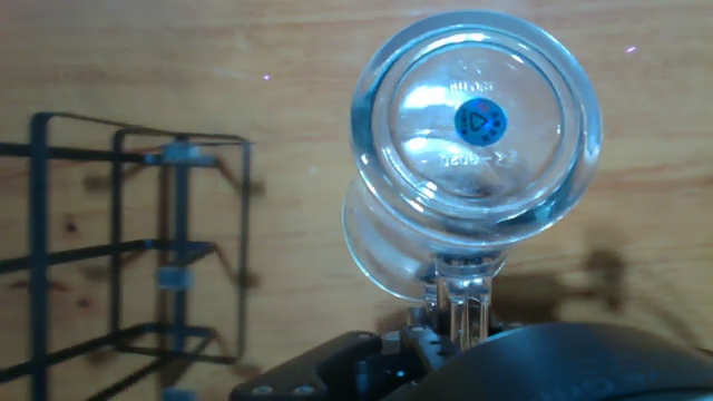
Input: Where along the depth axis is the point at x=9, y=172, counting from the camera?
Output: 396 mm
